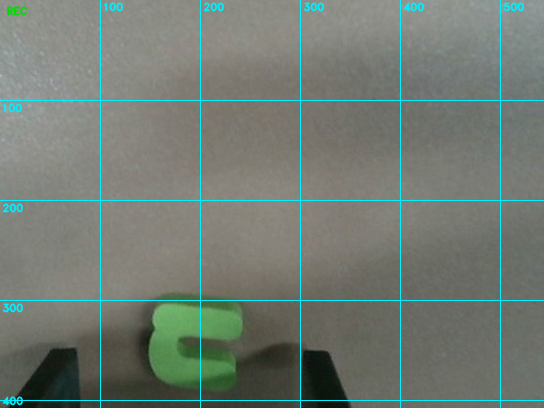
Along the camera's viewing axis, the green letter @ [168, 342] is 6.0 inches out.
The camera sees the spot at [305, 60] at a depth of 5.9 inches.
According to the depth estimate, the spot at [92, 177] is 5.9 inches from the camera.
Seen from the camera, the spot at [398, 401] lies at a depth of 6.6 inches.
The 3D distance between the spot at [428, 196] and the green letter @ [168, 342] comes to 3.2 inches.
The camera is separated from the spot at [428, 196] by 6.2 inches.
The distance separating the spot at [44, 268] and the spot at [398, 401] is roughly 4.2 inches.
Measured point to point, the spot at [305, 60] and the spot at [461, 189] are 2.2 inches apart.
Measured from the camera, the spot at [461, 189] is 6.3 inches away.
